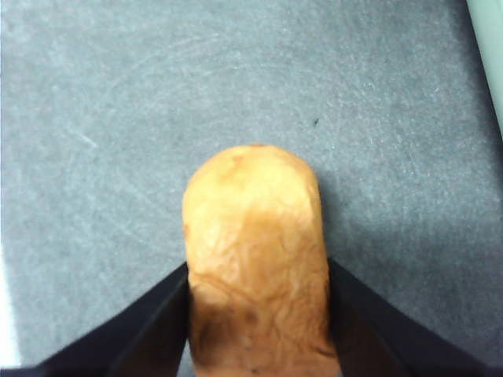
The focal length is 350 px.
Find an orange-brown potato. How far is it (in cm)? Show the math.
Pixel: (256, 236)
Edge pixels: (188, 267), (326, 258)
Apparent size = sqrt((326 - 188)^2 + (267 - 258)^2) = 138 px
True size ≈ 4.0 cm
Distance from the camera = focal length * true size / apparent size = 350 * 4.0 / 138 = 10.1 cm
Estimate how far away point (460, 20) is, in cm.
16.6
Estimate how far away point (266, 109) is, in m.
0.159
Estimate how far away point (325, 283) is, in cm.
10.3
